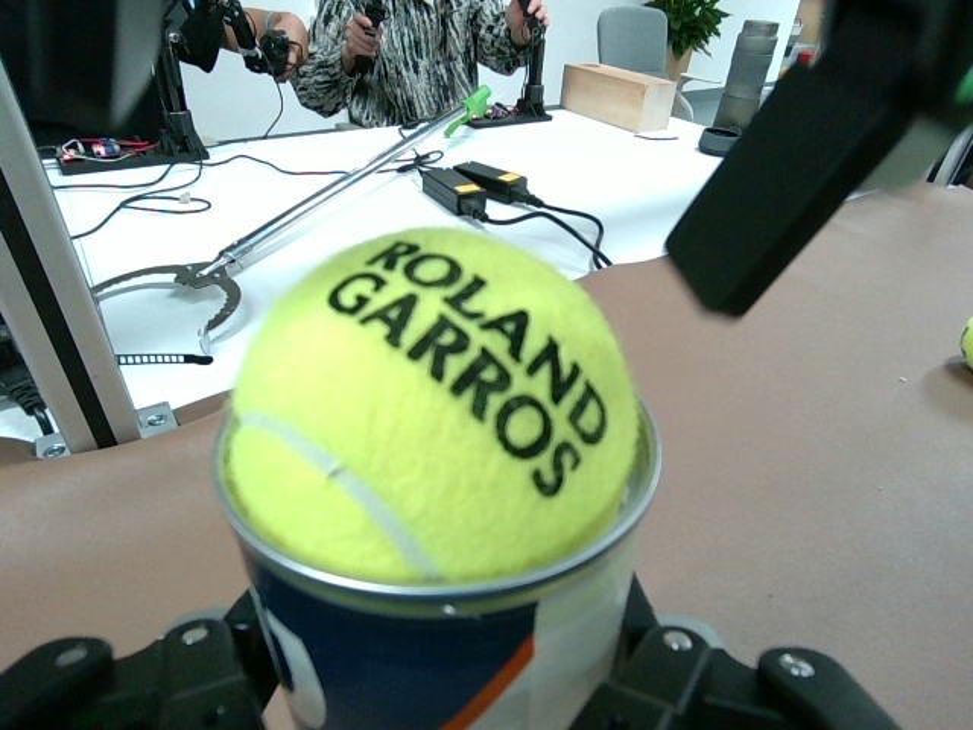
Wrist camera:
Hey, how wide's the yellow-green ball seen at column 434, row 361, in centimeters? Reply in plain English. Just about 6.2 centimeters.
